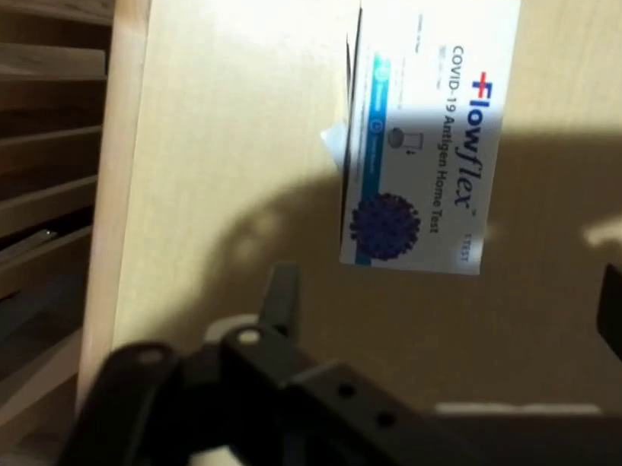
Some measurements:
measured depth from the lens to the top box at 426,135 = 32.3 centimeters
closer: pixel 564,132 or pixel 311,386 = pixel 311,386
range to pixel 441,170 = 32.8 centimeters
